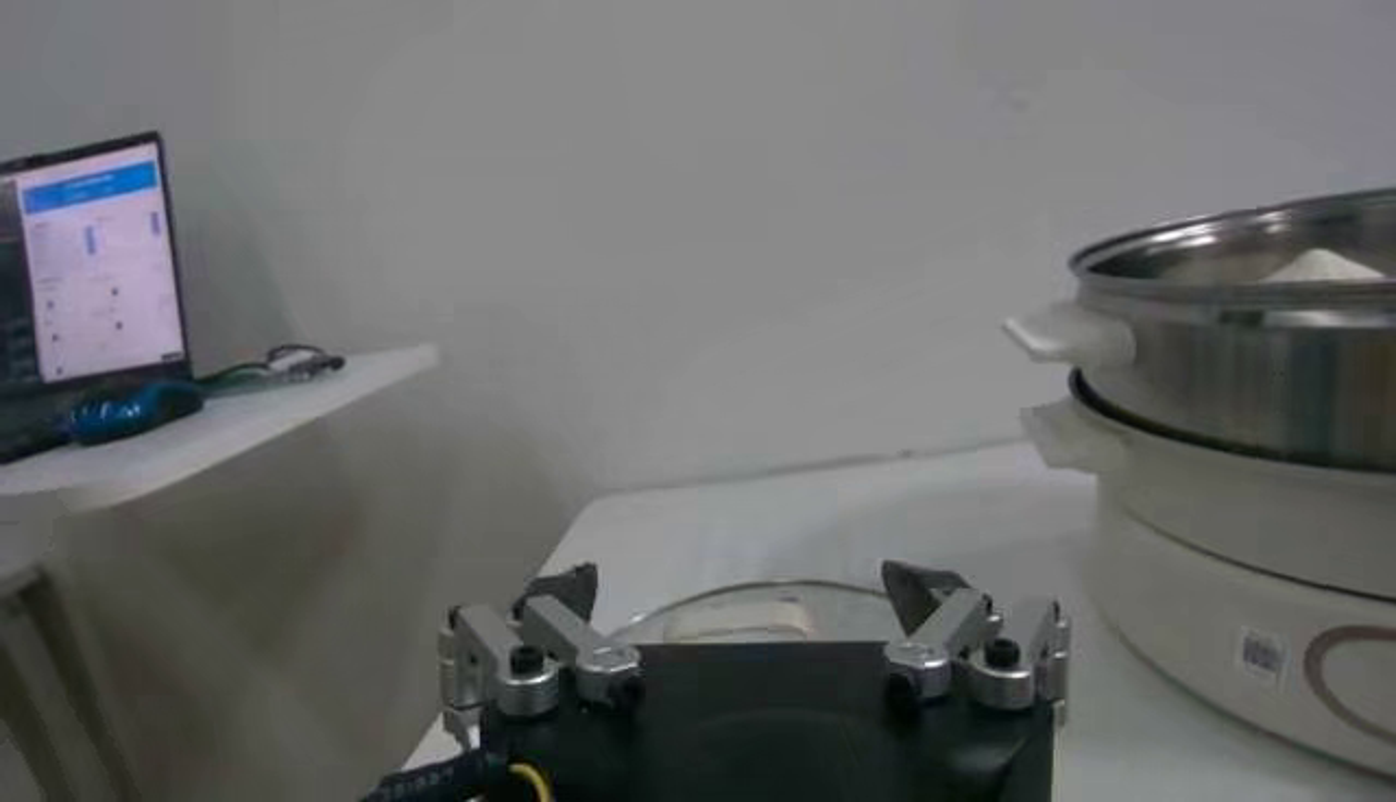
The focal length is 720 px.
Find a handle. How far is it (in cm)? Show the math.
Position in the image: (1063, 332)
Opposite edges: (1004, 324), (1134, 342)
Span in pixels = √((1134 - 1004)² + (342 - 324)²) = 131 px
Real span ≈ 7.2 cm
Distance = focal length · real span / span in pixels = 720 · 7.2 / 131 = 39.6 cm
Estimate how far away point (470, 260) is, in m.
0.753
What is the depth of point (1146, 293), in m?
0.323
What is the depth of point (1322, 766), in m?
0.318
